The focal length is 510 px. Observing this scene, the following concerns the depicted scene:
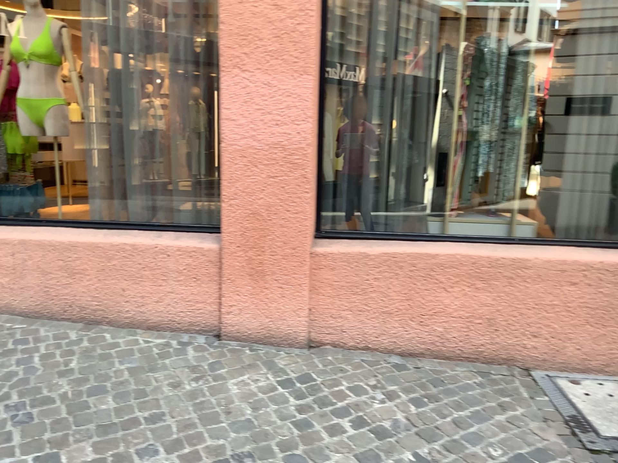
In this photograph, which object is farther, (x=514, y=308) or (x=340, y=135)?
(x=340, y=135)

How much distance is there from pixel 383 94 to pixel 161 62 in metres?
1.38

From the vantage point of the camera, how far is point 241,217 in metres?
2.81

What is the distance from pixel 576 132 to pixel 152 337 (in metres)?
2.75

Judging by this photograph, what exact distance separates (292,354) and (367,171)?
3.95 ft

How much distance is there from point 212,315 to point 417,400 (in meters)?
1.24

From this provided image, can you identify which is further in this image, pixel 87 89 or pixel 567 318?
pixel 87 89

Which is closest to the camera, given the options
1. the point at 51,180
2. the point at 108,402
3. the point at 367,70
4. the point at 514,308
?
the point at 108,402

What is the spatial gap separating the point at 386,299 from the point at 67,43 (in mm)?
2562

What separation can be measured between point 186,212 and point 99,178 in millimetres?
610

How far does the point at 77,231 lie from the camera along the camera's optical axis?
3.04 metres

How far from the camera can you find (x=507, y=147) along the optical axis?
3318mm

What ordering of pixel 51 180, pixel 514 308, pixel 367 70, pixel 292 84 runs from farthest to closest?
pixel 51 180 → pixel 367 70 → pixel 514 308 → pixel 292 84

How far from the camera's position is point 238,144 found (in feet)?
8.94

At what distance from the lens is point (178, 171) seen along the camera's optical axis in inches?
130

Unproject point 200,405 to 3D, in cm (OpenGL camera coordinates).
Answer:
(-46, -78, -230)

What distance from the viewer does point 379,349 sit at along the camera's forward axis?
115 inches

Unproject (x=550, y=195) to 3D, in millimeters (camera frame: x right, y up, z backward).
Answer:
(1532, 226, -3184)

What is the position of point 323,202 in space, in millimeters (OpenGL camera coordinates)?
(125, 186, -3271)

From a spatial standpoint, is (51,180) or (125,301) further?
(51,180)

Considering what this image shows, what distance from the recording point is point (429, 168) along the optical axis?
129 inches

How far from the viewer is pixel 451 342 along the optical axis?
9.49 feet

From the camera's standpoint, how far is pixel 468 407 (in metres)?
2.40
